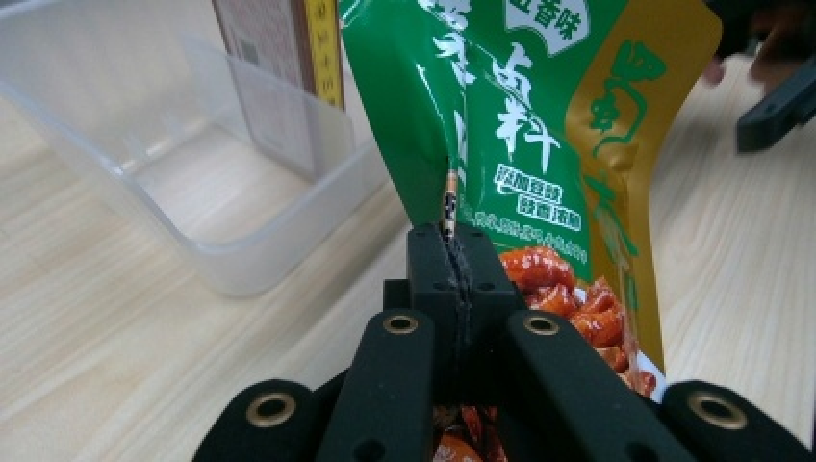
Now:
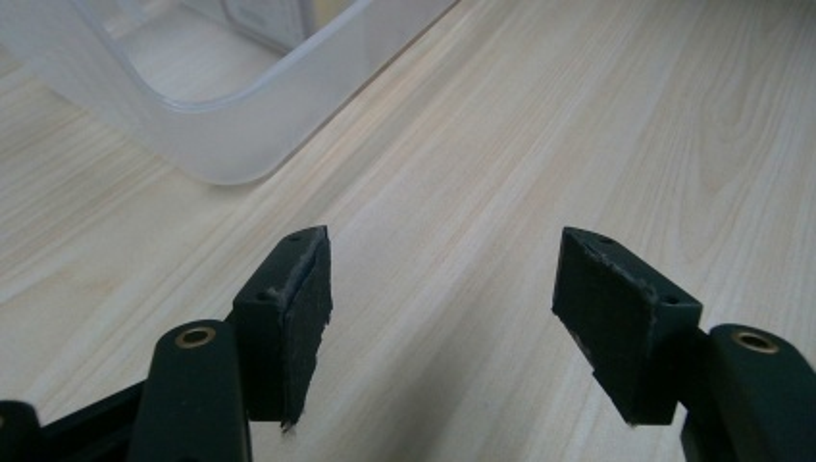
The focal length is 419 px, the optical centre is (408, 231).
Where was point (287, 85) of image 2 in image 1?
[293, 223]
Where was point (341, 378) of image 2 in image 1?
out of view
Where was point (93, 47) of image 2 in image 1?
[147, 209]
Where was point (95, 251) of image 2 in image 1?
[126, 348]
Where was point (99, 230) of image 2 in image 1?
[130, 329]
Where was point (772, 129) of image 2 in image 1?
[721, 250]
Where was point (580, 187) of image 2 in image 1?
hidden
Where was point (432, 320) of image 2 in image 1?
hidden
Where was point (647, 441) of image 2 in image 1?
out of view
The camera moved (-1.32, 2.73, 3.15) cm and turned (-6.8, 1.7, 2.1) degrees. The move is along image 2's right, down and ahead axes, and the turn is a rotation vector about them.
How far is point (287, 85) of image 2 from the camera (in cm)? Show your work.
Same point in image 1: (293, 223)
Lens distortion: small
Without the rotation = (293, 223) rotated by (6.8, -1.7, -2.1) degrees = (277, 177)
Parallax in y = 177 - 85 = 92 px
Pixels from centre = 177 - 231 = -54 px
Depth = (focal length × move down - pixels from centre × move ahead) / parallax = (419 × 2.73 - (-54) × 3.15) / 92 = (1143.87 - (-170.1)) / 92 = 1313.97 / 92 = 14.3 cm
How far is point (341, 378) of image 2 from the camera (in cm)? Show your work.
Same point in image 1: out of view, so can't triangulate
Depth by eye ≈ 13.5 cm
